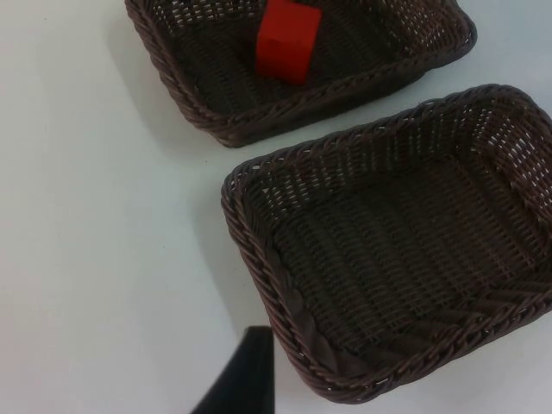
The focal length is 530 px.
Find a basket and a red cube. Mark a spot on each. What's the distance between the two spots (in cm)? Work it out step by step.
Basket: at (392, 236), depth ~ 44.9 cm
Red cube: at (286, 39), depth ~ 46.7 cm
Offset across the image ~ 19.5 cm
Depth offset = 46.7 - 44.9 = 1.8 cm
Total distance = sqrt(offset across the image**2 + depth offset**2) = sqrt(19.5**2 + 1.8**2) = 19.6 cm
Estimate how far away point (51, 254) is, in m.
0.42
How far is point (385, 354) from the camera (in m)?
0.38
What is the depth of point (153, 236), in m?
0.44
